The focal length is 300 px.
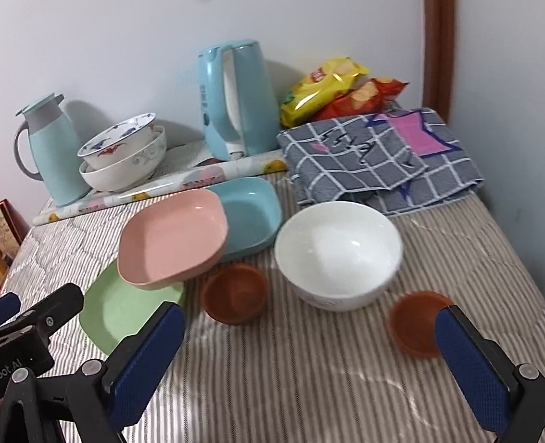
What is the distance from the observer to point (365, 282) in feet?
0.942

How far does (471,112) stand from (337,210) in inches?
16.67

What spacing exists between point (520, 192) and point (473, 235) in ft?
0.633

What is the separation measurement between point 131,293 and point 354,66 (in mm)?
503

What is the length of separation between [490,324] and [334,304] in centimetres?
17.4

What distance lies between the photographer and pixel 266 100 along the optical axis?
47.6 centimetres

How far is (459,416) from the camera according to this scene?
0.181 m

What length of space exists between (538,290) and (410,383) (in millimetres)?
202

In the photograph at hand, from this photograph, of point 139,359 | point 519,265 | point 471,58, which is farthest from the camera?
point 471,58

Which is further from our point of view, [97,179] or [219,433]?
[97,179]

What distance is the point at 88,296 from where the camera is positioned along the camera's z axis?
333 millimetres

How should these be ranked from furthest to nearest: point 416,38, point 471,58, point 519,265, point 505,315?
point 416,38 > point 471,58 > point 519,265 > point 505,315

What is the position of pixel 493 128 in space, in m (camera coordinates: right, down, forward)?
(0.406, -0.176, 0.419)

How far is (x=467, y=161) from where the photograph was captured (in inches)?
13.80

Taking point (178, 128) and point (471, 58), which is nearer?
point (471, 58)

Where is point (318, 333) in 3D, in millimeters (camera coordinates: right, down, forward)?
(43, 111, 276)

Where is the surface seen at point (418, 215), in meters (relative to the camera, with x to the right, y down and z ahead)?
(0.194, -0.007, 0.360)

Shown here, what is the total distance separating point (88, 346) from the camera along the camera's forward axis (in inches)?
11.98

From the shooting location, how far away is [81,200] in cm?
53.4

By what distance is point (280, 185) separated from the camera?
458 millimetres

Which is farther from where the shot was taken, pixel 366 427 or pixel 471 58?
pixel 471 58

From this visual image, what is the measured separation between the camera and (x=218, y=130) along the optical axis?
0.429 m

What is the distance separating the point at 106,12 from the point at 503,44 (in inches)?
29.76
